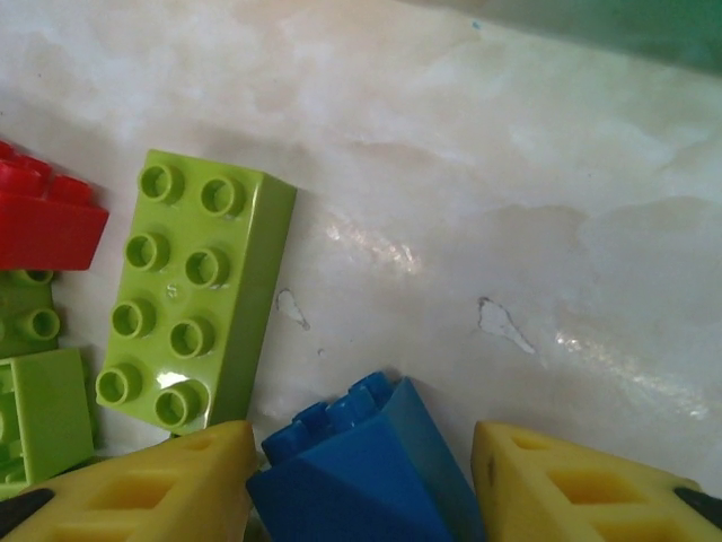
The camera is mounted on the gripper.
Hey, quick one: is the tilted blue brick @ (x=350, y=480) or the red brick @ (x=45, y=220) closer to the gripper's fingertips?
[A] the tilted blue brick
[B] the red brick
A
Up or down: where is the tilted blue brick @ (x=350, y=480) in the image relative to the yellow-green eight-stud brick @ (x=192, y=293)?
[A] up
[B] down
B
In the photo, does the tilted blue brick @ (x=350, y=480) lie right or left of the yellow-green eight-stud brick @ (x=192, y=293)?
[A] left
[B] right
B
